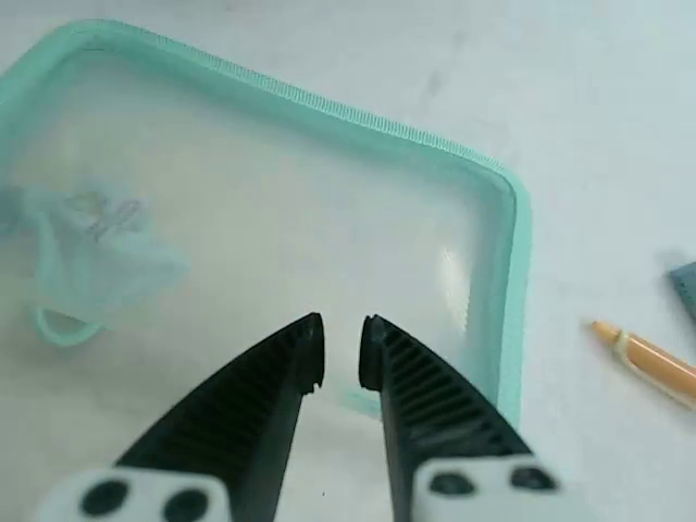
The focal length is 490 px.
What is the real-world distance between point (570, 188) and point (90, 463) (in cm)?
23.3

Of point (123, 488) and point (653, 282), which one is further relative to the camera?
point (653, 282)

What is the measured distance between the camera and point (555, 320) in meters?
0.214

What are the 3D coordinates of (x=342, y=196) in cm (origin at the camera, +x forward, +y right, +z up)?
(22.2, 0.0, 2.6)

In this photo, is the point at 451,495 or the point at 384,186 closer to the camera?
the point at 451,495

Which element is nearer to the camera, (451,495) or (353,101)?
(451,495)

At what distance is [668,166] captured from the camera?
0.802 ft

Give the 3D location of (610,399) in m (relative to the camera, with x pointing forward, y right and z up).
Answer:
(0.205, 0.111, -0.061)

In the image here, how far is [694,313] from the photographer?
22.0 centimetres

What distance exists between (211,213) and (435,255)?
0.099 m

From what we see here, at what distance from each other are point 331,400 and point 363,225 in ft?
0.248

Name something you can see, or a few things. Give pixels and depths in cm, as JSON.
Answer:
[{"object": "pouch", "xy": [271, 196], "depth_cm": 21.8}]

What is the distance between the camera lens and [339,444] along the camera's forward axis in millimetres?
189

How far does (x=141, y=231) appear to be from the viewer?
0.207 metres

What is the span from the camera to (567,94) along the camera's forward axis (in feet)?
0.826

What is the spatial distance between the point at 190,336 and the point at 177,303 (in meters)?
0.014

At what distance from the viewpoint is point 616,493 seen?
0.194 meters

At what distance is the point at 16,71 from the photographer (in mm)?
222
